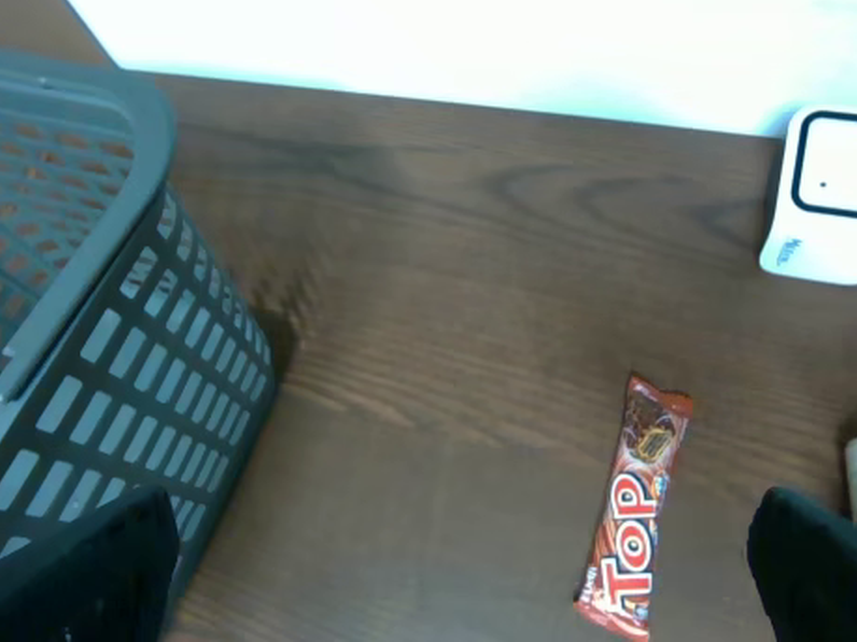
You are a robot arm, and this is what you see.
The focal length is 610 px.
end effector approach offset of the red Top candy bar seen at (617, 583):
22 cm.
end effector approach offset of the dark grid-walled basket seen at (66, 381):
16 cm.
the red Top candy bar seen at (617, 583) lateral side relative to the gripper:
Right.
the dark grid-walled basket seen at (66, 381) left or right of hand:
Left.
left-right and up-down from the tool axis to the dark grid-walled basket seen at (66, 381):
18 cm left, then 8 cm down.
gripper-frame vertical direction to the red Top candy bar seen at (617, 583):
Down.
